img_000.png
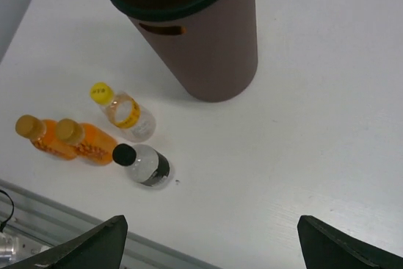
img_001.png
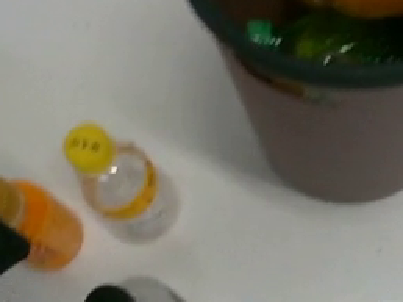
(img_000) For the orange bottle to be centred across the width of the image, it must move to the right.
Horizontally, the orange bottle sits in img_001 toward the left.
